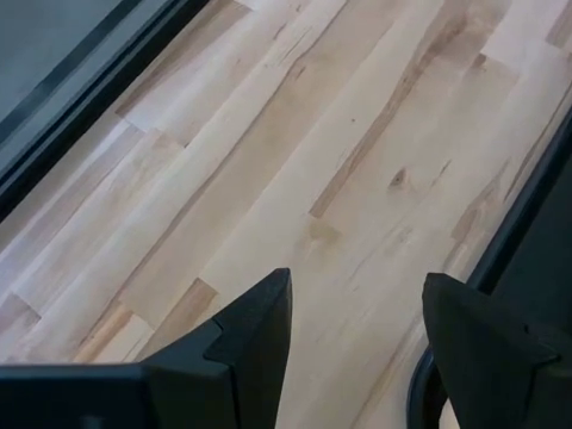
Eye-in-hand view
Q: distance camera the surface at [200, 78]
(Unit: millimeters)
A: Roughly 418 millimeters
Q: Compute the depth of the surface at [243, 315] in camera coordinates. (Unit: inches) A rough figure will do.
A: Roughly 3 inches
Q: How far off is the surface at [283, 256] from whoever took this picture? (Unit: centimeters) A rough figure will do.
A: Roughly 34 centimeters
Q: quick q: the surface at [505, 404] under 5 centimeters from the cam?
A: No
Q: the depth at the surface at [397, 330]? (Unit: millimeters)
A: Roughly 304 millimeters
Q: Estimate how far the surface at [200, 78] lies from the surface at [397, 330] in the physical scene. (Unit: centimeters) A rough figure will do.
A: Roughly 32 centimeters
